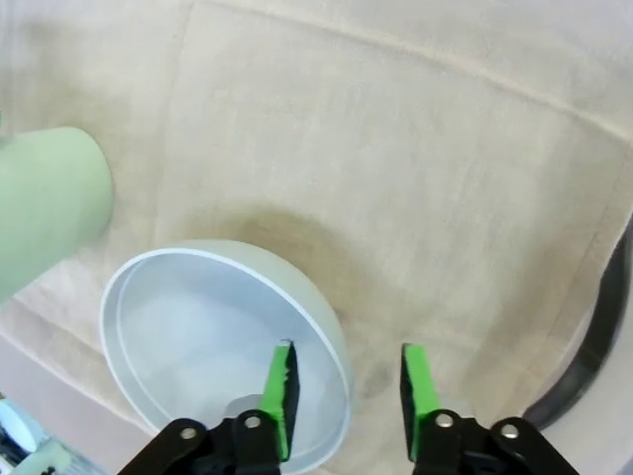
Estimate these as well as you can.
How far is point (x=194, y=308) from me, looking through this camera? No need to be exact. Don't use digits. eighteen centimetres
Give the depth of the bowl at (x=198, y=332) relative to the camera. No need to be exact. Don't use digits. eighteen centimetres
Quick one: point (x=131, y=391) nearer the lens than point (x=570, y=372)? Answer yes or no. no
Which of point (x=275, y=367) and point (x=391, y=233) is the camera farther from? point (x=391, y=233)
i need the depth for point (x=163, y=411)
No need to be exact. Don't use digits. eighteen centimetres
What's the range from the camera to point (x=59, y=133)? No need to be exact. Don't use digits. nineteen centimetres
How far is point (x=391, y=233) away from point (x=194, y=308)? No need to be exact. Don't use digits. nine centimetres
